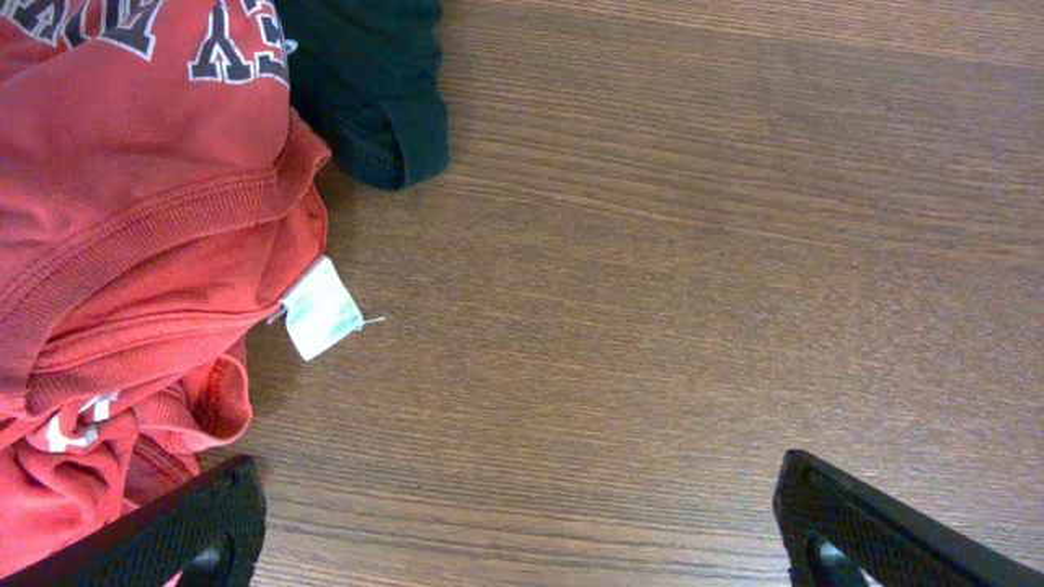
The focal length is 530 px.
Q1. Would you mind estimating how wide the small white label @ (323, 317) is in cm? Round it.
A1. 3

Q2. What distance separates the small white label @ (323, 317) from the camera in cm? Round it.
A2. 24

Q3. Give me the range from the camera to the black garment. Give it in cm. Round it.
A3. 24

